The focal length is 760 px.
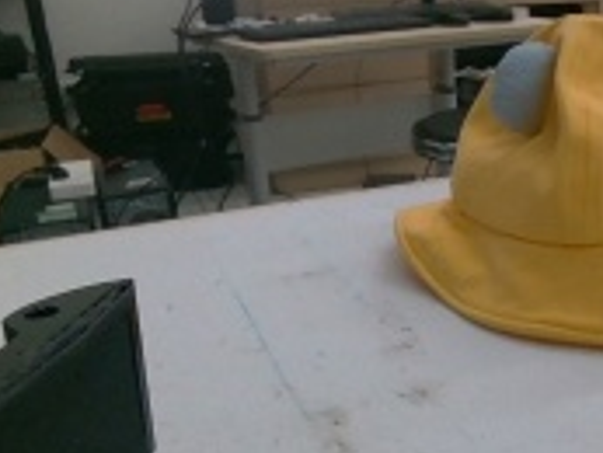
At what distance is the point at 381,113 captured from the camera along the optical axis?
2047 millimetres

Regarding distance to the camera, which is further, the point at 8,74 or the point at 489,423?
the point at 8,74

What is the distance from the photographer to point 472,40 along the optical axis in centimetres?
167.8

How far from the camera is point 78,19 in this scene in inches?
119.88

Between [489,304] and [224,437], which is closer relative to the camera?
[224,437]

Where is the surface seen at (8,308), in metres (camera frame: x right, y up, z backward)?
(-0.139, -0.041, -0.395)

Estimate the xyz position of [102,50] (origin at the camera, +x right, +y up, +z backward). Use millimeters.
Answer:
(-729, 663, -3089)

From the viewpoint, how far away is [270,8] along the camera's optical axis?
2605 mm

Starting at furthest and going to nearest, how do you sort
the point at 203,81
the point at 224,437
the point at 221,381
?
the point at 203,81, the point at 221,381, the point at 224,437

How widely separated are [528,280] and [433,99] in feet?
6.025

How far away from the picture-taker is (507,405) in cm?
26.7

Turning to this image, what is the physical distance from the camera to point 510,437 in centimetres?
24.9

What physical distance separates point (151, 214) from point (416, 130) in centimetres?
64.7

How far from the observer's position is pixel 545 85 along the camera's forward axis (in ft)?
1.122

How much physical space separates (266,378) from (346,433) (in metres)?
0.054

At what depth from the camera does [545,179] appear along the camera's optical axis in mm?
319

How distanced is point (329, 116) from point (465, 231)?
1.663 meters

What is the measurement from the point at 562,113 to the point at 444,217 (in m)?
0.088

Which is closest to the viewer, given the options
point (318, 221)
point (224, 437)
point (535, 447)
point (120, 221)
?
point (535, 447)

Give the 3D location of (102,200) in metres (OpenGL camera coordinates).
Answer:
(-0.415, 0.053, -1.735)

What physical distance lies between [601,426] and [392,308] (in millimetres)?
128

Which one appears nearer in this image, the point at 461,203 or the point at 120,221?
the point at 461,203

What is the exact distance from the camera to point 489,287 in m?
0.334
